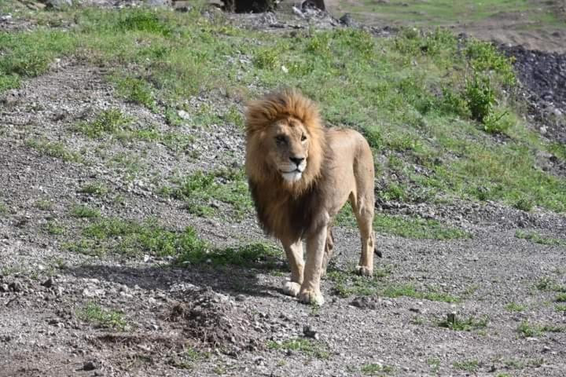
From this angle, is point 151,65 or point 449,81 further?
point 449,81

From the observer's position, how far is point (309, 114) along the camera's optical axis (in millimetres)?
9320

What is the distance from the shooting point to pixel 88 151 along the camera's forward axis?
41.4 feet

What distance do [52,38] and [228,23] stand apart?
4848 mm

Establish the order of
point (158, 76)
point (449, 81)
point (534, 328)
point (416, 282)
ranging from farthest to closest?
1. point (449, 81)
2. point (158, 76)
3. point (416, 282)
4. point (534, 328)

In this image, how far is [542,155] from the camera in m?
17.8

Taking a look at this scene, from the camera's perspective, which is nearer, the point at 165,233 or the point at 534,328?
the point at 534,328

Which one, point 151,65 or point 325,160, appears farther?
point 151,65

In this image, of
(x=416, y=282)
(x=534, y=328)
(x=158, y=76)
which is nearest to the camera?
(x=534, y=328)

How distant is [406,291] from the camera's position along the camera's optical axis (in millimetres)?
9969

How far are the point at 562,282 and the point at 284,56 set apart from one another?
8075 millimetres

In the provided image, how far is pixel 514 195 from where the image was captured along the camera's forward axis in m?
15.0

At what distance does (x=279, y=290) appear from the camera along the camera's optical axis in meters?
9.54

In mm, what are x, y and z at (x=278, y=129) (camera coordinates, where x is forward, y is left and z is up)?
(9125, 35, 474)

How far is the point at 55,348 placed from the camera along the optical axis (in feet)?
23.5

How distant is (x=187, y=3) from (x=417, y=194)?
1259 cm

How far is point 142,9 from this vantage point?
18.8 m

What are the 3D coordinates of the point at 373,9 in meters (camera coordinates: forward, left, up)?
(33.09, -2.67, 5.25)

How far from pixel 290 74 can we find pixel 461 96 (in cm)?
326

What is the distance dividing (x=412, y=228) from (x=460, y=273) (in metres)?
1.90

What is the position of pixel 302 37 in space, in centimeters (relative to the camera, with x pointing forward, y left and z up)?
(1959, -33, 263)

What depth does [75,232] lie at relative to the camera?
10430mm

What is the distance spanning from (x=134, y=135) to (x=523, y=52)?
12.1 meters
